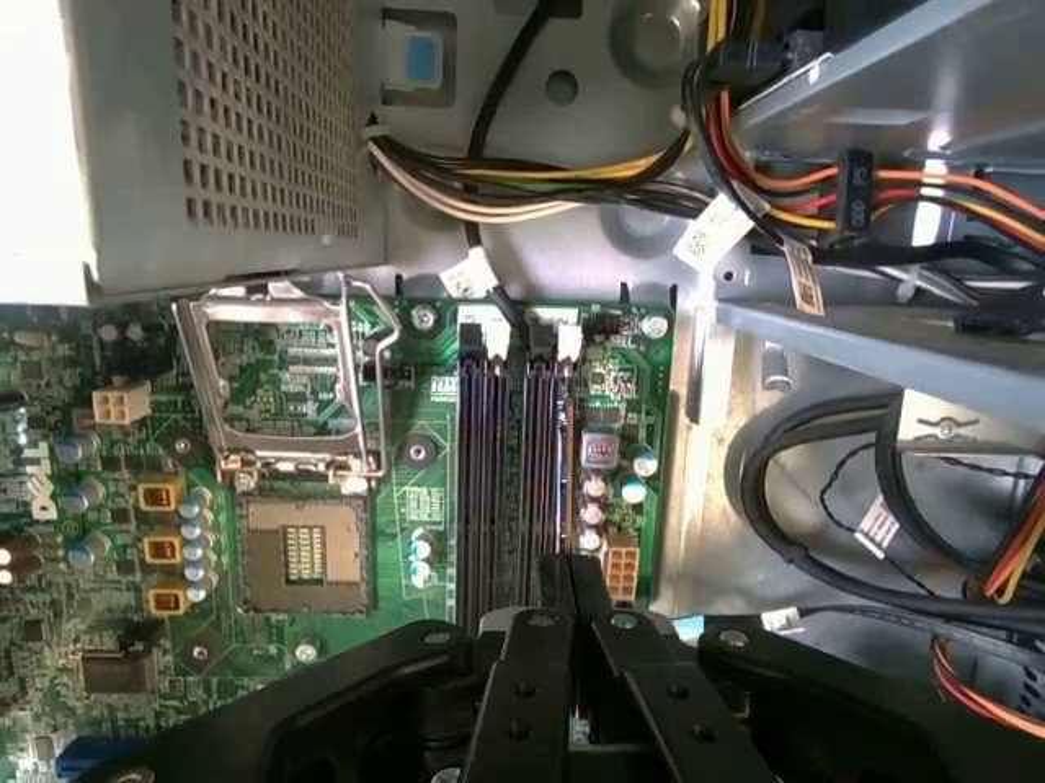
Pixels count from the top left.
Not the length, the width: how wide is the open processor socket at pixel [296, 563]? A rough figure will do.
My estimate is 40 millimetres.
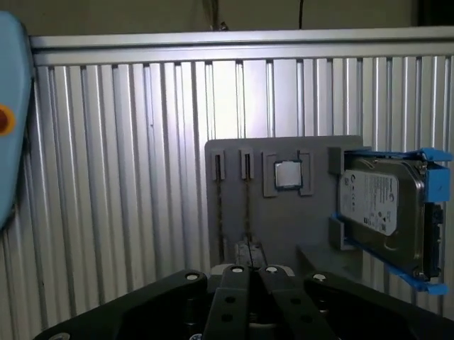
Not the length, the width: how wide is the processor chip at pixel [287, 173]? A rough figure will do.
My estimate is 34 millimetres.
